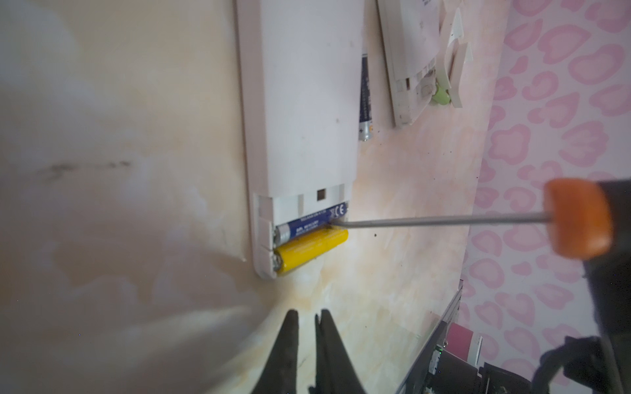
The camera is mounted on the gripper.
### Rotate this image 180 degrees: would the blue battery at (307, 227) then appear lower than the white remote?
no

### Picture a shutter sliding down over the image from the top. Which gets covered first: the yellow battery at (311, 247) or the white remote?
the white remote

